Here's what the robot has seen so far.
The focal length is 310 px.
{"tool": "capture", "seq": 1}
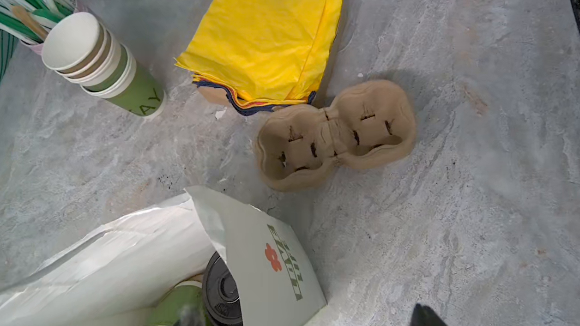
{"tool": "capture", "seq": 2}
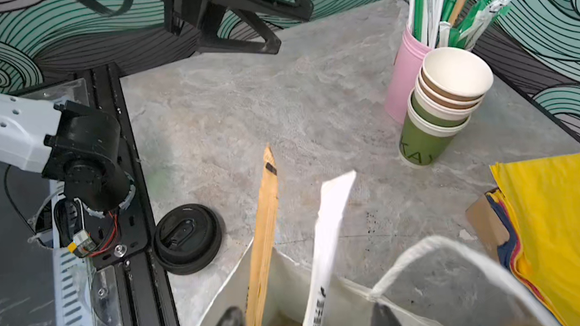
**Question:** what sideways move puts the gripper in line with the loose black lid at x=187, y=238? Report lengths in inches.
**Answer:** Left: 6.1 in.

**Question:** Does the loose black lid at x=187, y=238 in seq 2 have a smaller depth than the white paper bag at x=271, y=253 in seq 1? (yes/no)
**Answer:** No.

